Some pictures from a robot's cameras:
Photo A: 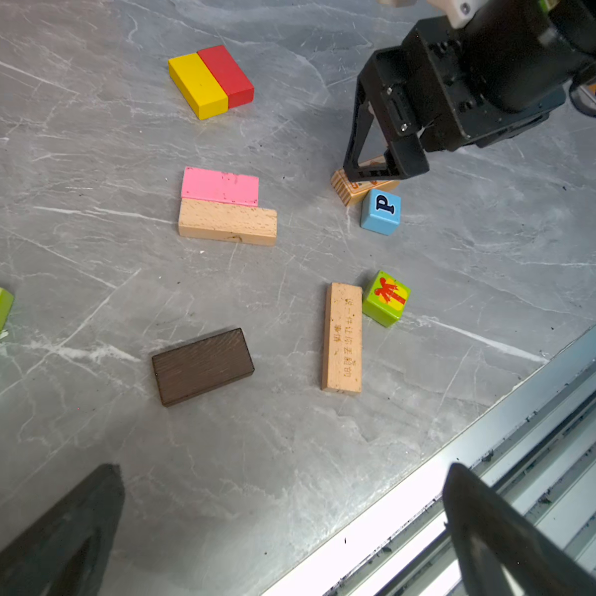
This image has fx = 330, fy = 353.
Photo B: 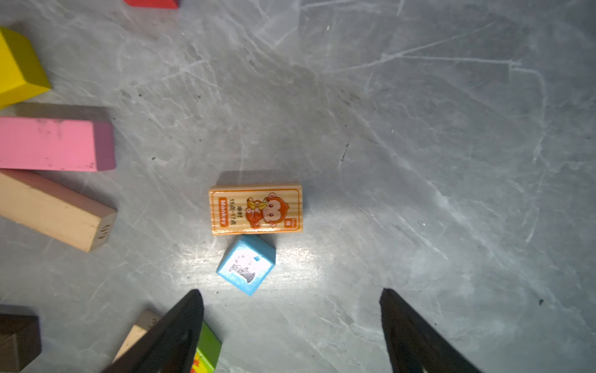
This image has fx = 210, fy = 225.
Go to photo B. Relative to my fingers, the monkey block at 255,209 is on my left.
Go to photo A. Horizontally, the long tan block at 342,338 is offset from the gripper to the right.
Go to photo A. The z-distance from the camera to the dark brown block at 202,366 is 21.5 centimeters.
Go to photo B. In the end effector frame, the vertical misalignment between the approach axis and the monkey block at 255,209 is 1.1 centimeters up.
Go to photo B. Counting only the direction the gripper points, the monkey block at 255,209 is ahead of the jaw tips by 5.2 centimeters.
